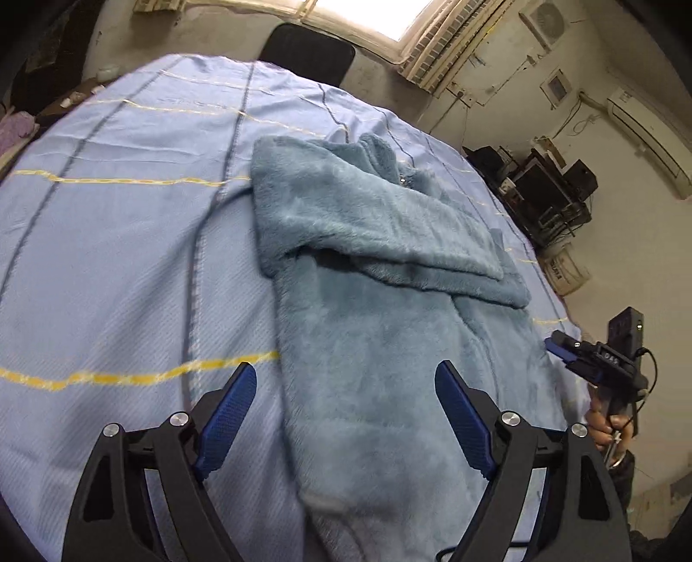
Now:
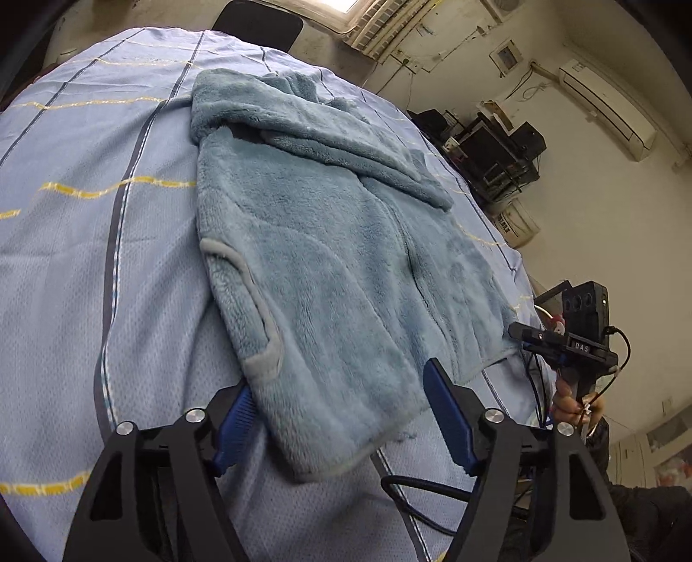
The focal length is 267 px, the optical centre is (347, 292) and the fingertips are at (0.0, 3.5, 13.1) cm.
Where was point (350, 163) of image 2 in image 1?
[447, 286]
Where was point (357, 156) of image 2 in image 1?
[453, 273]
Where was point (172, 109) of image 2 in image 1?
[228, 202]
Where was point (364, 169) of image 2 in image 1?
[460, 290]
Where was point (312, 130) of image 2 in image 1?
[411, 253]
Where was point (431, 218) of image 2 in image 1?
[514, 330]
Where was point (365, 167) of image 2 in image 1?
[461, 287]
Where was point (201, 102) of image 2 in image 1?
[270, 208]
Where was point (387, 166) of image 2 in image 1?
[479, 275]
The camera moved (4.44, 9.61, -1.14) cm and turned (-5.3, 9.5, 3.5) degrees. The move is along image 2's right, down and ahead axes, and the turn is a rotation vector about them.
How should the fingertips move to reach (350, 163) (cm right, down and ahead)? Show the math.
In image 1: (447, 286)
Lens distortion: too large to triangulate
Depth ≈ 24.1 cm
Right of the camera ≈ 0.3 cm
Down from the camera ≈ -12.8 cm
From the fingertips = (right, down, depth) - fingertips = (0.3, -12.8, 24.1) - (0.0, 3.5, 13.1) = (0.3, -16.3, 11.0) cm
Between the fingers? no
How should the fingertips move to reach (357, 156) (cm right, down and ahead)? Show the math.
In image 1: (453, 273)
Lens distortion: too large to triangulate
Depth ≈ 24.6 cm
Right of the camera ≈ 1.0 cm
Down from the camera ≈ -13.9 cm
From the fingertips = (right, down, depth) - fingertips = (1.0, -13.9, 24.6) - (0.0, 3.5, 13.1) = (1.0, -17.4, 11.5) cm
Between the fingers? no
